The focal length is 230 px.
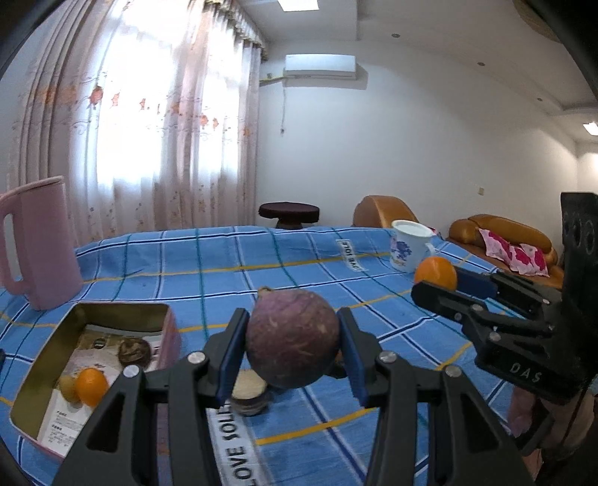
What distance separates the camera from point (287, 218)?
213.9 centimetres

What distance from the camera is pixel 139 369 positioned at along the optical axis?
0.206 feet

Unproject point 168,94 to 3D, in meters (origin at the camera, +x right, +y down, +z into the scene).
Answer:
(-0.767, -1.003, 0.996)

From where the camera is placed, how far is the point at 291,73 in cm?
201.8

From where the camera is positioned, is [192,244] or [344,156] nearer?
[192,244]

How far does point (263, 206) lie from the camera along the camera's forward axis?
2188 millimetres

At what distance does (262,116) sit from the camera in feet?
7.62

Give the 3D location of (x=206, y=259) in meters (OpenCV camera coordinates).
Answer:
(-0.163, 0.007, 0.411)

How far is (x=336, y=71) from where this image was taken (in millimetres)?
1867

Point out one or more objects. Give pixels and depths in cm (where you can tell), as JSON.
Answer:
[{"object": "halved fruit", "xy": [249, 396], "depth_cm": 15.0}, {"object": "pink jug", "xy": [41, 239]}, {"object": "yellowish fruit", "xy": [68, 387]}, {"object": "blue plaid cloth", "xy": [224, 262], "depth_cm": 41.8}, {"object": "open tin", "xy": [112, 310], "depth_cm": 20.8}, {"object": "dark brown fruit", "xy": [135, 351], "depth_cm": 17.4}]

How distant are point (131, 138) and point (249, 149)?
59.13 inches

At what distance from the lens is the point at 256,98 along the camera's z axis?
6.774ft

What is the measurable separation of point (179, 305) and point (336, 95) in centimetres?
268.5

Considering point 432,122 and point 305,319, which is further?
point 432,122

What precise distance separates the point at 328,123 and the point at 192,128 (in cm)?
156.1

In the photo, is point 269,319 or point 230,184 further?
point 230,184

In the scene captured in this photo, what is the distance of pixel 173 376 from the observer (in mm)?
63

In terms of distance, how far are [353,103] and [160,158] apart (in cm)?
208.7
